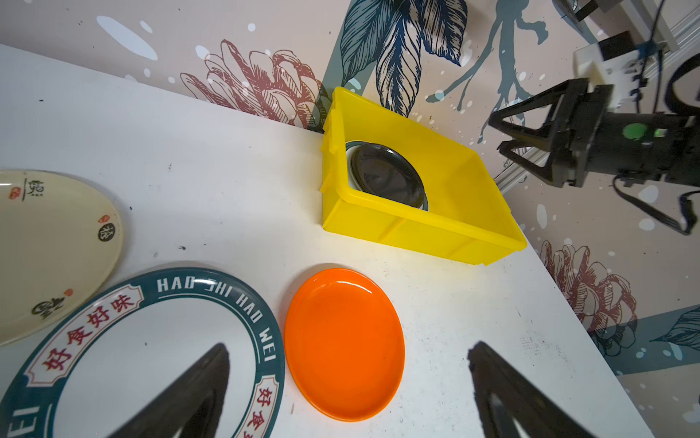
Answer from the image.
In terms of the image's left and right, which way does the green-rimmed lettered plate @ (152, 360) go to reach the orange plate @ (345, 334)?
Right
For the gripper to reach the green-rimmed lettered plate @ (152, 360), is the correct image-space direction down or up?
Down
